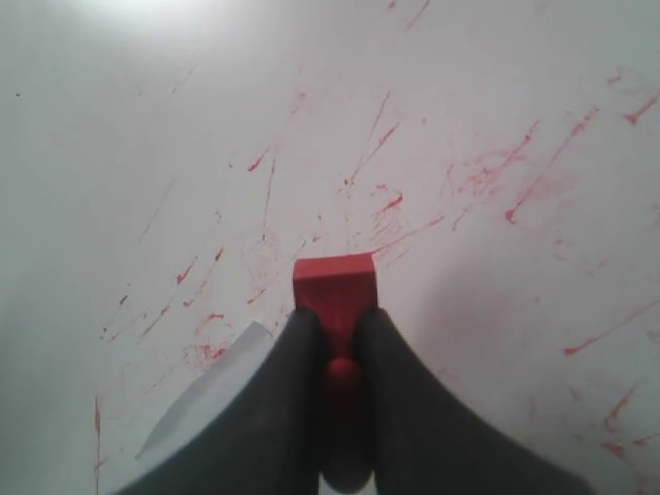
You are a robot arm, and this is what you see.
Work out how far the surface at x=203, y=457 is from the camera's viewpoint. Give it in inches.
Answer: about 2.6 in
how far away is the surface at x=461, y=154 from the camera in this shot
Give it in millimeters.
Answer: about 149 mm
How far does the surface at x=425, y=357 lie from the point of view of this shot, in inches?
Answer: about 6.0 in
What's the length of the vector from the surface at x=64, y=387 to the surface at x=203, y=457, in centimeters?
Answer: about 24.4 cm
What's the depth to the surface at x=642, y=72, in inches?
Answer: about 4.9 in
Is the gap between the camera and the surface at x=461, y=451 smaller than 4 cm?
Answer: no
